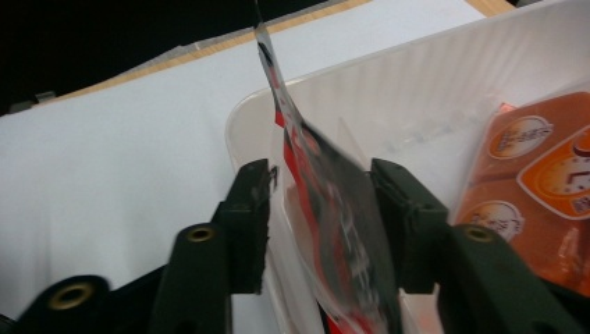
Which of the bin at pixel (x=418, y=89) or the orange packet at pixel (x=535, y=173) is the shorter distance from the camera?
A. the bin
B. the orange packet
B
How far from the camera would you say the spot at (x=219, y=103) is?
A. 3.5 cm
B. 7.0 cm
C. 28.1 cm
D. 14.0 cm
C
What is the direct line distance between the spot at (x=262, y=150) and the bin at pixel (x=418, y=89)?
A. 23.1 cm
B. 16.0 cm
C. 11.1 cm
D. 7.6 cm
C
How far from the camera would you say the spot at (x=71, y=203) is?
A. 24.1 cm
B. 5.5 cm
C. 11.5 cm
A
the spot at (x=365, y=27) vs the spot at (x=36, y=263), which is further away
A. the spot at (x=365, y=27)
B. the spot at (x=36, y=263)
A
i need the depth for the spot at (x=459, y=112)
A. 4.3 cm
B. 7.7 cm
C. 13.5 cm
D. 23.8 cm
D
